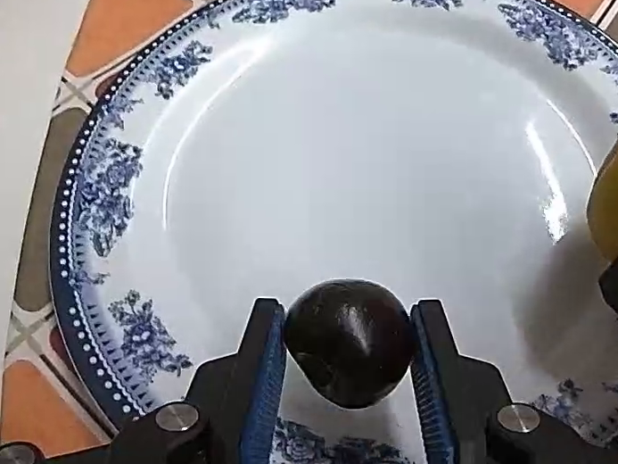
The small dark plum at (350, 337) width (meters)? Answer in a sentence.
The true width of the small dark plum at (350, 337) is 0.025 m.

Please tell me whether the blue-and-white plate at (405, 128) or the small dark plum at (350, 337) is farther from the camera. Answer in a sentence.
Comparing the small dark plum at (350, 337) and the blue-and-white plate at (405, 128), the more distant object is the blue-and-white plate.

